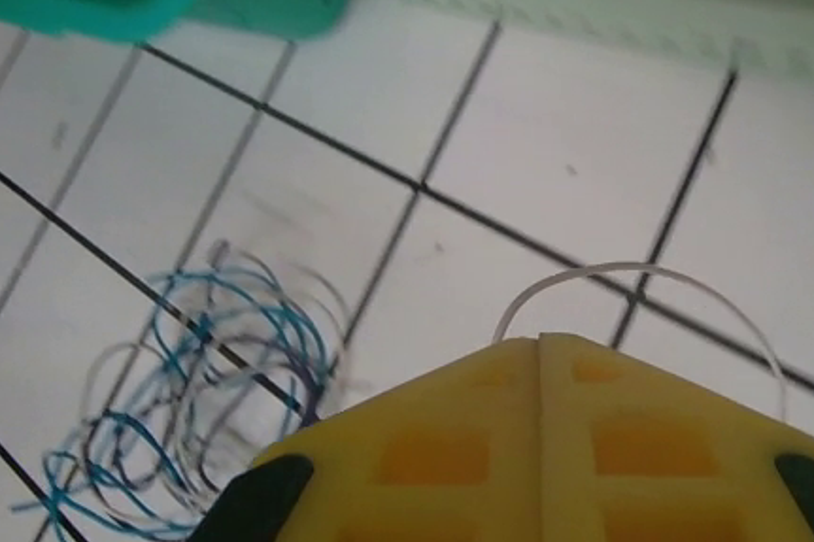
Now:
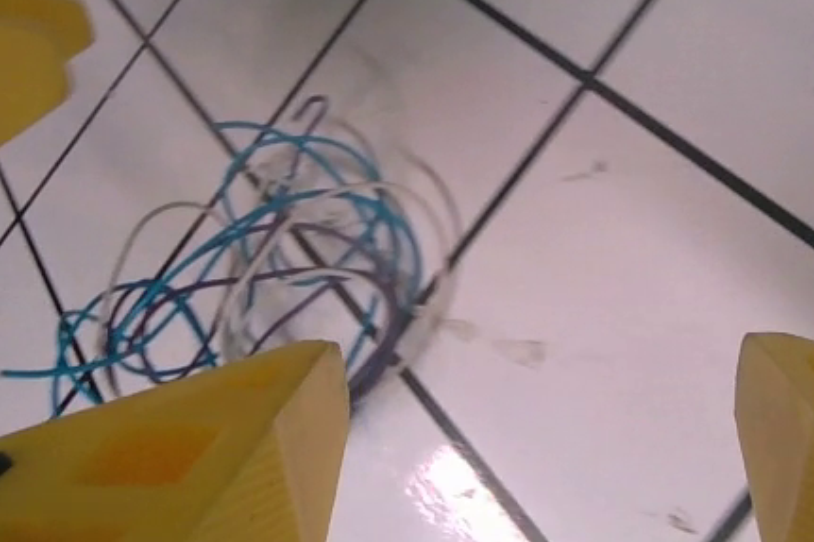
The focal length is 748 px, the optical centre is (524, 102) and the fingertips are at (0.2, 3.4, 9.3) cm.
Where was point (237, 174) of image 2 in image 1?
[160, 312]
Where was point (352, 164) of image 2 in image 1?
[258, 285]
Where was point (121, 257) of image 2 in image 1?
[85, 398]
